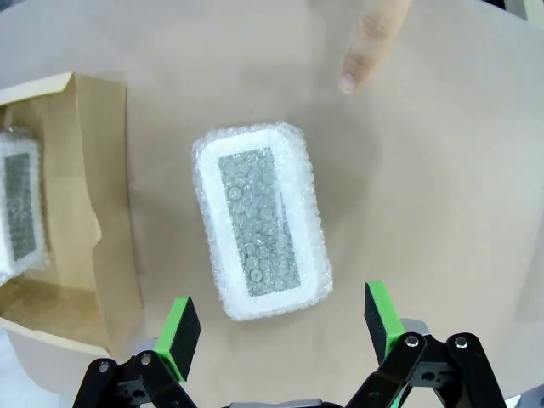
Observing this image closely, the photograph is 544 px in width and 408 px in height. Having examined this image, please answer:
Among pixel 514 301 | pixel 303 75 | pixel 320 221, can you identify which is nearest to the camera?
pixel 303 75

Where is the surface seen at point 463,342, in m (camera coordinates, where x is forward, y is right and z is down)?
(0.090, 0.068, 0.048)

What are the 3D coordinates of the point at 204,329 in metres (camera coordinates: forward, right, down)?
(0.319, -0.078, 0.133)

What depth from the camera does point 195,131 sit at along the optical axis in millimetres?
268

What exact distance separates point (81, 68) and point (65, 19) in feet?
0.230

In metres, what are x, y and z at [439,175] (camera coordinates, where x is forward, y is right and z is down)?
(0.277, 0.163, -0.033)

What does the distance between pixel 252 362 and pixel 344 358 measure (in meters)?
0.110

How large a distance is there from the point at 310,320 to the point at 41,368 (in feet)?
1.454

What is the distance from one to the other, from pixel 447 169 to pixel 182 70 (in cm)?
27.3

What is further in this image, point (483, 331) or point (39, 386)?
point (39, 386)

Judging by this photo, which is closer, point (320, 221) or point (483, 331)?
point (320, 221)

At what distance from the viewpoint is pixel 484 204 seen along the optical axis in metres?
0.285

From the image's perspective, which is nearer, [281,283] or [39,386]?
[281,283]

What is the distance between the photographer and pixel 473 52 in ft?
0.803

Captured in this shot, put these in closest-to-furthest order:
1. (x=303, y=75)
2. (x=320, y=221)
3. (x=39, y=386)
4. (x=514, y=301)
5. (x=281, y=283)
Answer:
(x=281, y=283), (x=303, y=75), (x=320, y=221), (x=514, y=301), (x=39, y=386)

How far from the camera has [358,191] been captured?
0.924 feet

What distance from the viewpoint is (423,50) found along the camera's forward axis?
0.811ft

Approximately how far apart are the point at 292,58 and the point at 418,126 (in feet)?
0.439

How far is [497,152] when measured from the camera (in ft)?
0.887

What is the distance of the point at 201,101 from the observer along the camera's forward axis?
10.29 inches

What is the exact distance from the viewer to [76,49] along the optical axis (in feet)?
0.798

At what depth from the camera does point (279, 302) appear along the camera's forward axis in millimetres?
231

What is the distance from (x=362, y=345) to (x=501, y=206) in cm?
22.7
